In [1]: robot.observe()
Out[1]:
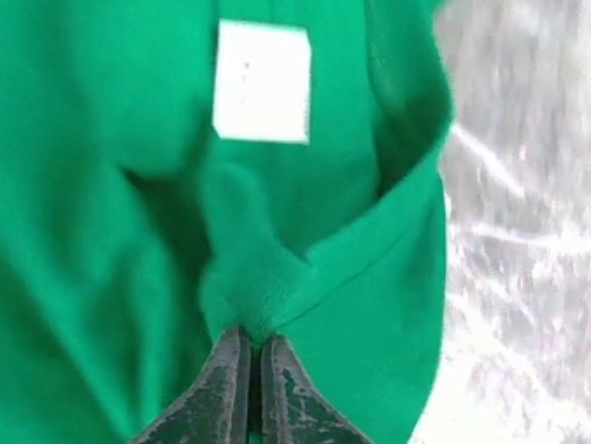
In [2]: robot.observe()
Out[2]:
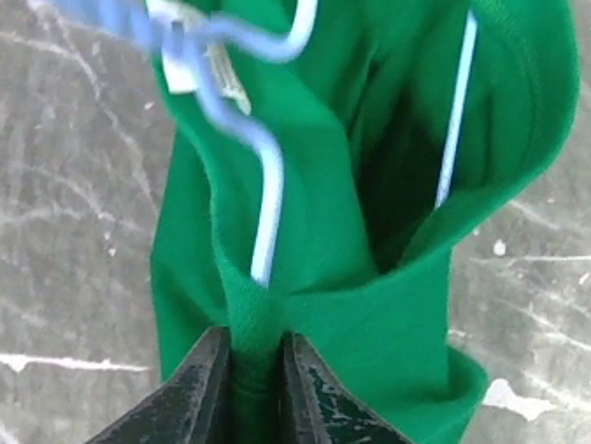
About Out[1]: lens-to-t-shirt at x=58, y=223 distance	18.8 cm.
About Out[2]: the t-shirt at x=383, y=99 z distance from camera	26.3 cm.
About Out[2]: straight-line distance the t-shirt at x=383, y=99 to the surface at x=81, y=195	23.5 cm.
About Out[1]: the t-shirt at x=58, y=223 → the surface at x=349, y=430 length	12.5 cm.
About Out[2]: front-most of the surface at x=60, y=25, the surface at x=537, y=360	The surface at x=537, y=360.
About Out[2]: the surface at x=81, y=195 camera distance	42.6 cm.
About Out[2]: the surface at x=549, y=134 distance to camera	20.9 cm.
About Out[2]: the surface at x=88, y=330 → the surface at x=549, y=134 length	30.0 cm.
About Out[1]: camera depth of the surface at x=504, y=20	26.8 cm.
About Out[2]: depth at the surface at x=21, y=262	42.4 cm.
